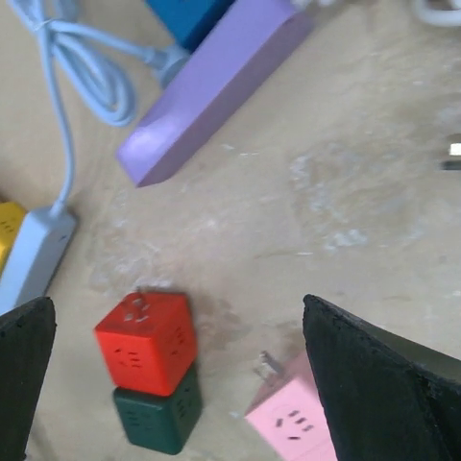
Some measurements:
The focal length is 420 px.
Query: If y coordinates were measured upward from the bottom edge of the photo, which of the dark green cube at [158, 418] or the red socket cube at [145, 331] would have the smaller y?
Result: The dark green cube
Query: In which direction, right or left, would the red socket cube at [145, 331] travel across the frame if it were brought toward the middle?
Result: Right
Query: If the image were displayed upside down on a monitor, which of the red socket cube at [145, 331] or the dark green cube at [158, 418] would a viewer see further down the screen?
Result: The red socket cube
